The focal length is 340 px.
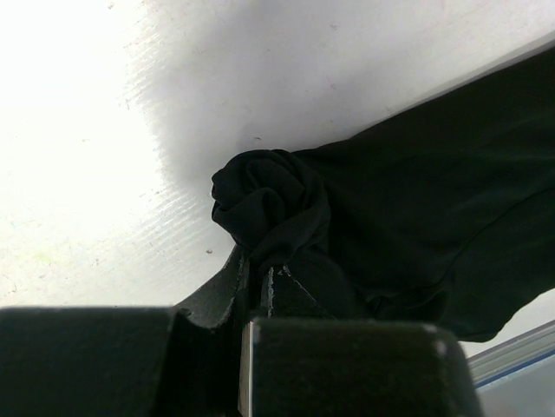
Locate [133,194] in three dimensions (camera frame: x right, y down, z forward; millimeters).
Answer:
(-60, -7, 142)

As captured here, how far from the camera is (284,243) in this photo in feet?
0.44

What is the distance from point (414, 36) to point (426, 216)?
87 millimetres

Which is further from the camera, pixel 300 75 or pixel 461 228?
pixel 461 228

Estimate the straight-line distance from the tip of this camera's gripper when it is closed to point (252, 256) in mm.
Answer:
26

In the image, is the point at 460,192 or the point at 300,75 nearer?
the point at 300,75

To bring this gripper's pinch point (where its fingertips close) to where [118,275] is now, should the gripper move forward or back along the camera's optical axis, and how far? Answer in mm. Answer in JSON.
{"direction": "forward", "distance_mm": 19}

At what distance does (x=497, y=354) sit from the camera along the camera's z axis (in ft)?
1.12

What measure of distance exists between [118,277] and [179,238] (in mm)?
39

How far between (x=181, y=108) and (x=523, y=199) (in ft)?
0.60

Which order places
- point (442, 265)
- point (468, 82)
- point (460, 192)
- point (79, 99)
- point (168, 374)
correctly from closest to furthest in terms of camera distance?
point (168, 374) → point (79, 99) → point (468, 82) → point (460, 192) → point (442, 265)

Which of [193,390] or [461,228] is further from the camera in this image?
[461,228]

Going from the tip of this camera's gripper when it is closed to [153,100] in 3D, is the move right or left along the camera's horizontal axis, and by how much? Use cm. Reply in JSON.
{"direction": "left", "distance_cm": 3.8}

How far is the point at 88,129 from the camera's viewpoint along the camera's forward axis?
0.12 metres

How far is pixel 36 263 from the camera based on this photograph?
153 millimetres

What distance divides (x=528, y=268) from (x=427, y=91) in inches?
5.93

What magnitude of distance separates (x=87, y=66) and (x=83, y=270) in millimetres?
97

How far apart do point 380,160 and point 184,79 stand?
89 millimetres

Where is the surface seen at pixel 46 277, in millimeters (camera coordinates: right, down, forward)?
(-109, 32, 159)

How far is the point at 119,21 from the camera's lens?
10.4cm

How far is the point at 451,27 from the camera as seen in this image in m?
0.13

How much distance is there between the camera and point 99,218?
0.478 feet

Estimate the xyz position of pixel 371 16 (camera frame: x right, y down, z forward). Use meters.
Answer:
(0.034, -0.069, 0.120)

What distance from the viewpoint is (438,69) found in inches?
5.45

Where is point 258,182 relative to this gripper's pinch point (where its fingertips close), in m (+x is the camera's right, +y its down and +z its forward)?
(-0.001, -0.029, -0.010)

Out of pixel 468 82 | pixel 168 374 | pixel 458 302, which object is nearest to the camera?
pixel 168 374

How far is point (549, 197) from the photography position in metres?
0.18
